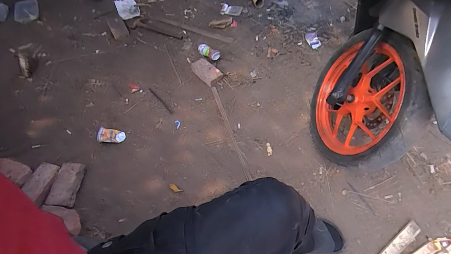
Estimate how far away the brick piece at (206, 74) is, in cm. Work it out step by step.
Edge pixels: (195, 61), (217, 81)
Physical span ≈ 14.6 cm
Apparent span = √((217 − 195)² + (81 − 61)²) = 30 px
Focal length ≈ 240 px
Depth = focal length × physical span / apparent span = 240 × 14.6 / 30 = 116.8 cm
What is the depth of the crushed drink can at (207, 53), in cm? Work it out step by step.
Edge pixels: (198, 46), (219, 58)
Physical span ≈ 12.4 cm
Apparent span = √((219 − 198)² + (58 − 46)²) = 24 px
Depth = focal length × physical span / apparent span = 240 × 12.4 / 24 = 124.0 cm
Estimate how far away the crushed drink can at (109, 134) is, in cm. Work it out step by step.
Edge pixels: (97, 133), (125, 139)
Physical span ≈ 11.7 cm
Apparent span = √((125 − 97)² + (139 − 133)²) = 29 px
Depth = focal length × physical span / apparent span = 240 × 11.7 / 29 = 96.8 cm
